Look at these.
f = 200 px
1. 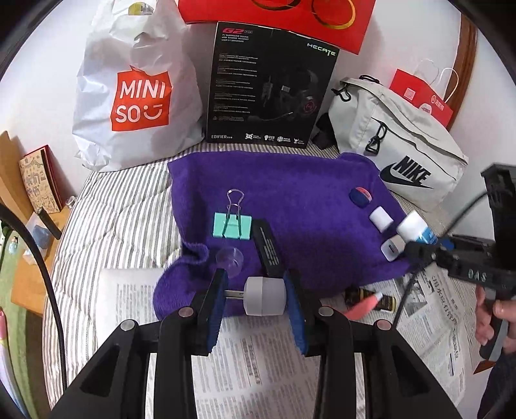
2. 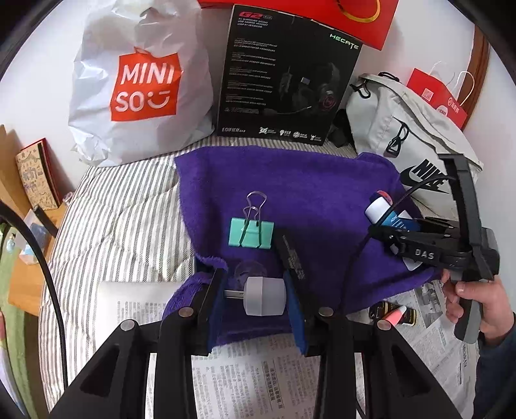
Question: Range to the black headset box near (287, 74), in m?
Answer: It's roughly 0.236 m from the lens.

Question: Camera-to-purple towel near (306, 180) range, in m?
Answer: Approximately 0.272 m.

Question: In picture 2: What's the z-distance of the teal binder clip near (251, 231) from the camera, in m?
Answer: Somewhere near 0.190 m.

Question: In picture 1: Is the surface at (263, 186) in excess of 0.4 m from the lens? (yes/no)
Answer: no

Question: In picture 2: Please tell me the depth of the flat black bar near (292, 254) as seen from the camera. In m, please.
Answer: Maybe 0.185 m.

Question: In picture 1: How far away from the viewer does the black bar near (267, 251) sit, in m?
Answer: Its depth is about 0.207 m.

